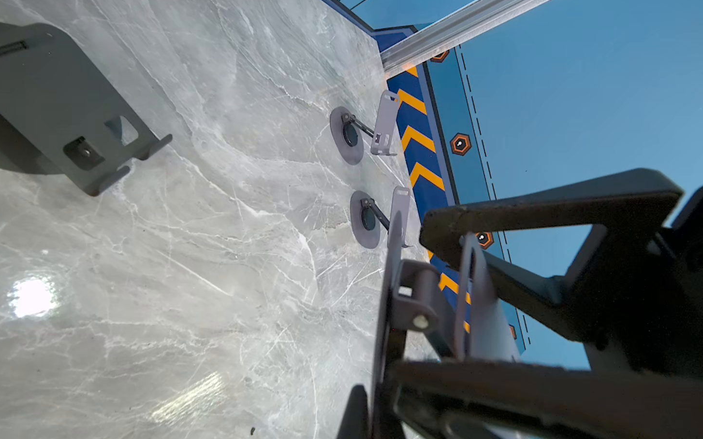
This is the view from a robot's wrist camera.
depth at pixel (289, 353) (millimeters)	314
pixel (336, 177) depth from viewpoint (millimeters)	441
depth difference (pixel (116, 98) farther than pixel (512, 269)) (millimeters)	84
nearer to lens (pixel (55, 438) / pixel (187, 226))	pixel (55, 438)
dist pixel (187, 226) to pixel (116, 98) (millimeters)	91
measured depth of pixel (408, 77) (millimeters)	719
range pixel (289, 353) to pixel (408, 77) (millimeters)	612
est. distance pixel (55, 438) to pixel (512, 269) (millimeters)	240
